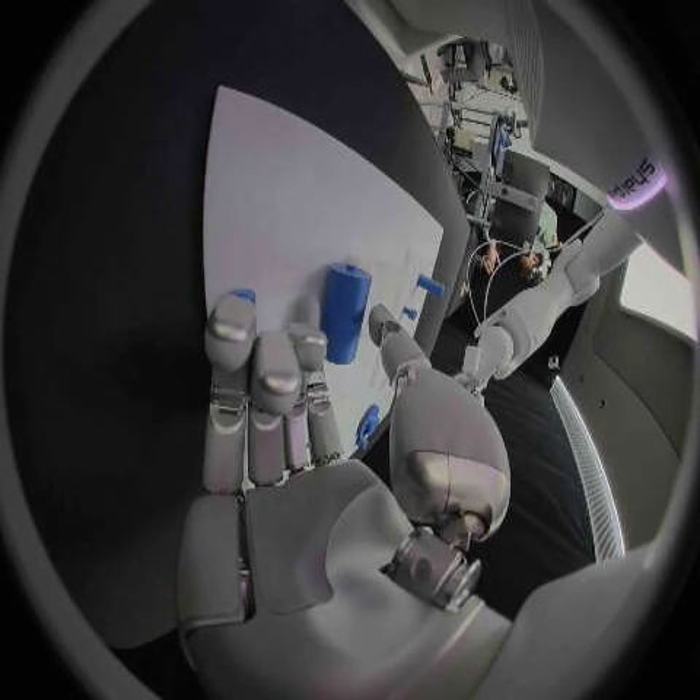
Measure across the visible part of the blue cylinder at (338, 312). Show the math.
Real span ~ 2.9 cm
Opposite edges: (323, 310), (362, 317)
Span in pixels = sqrt((362 - 323)**2 + (317 - 310)**2) = 40 px
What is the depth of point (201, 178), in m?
0.065
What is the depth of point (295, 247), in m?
0.117
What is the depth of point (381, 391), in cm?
37.1
